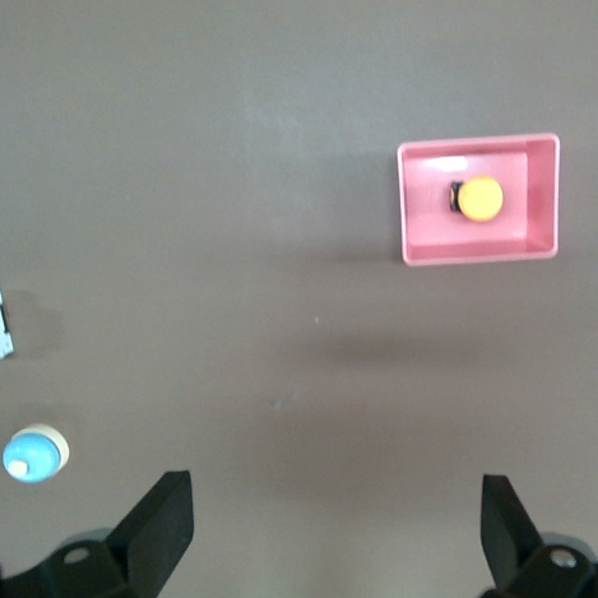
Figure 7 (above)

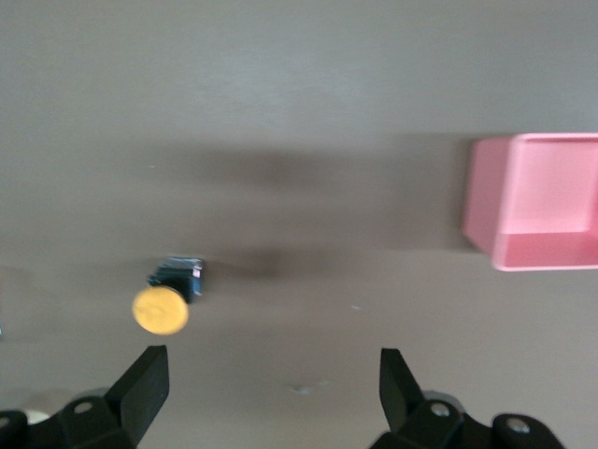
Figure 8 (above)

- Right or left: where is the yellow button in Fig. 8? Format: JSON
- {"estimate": "left"}
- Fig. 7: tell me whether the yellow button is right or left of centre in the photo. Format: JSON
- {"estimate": "right"}
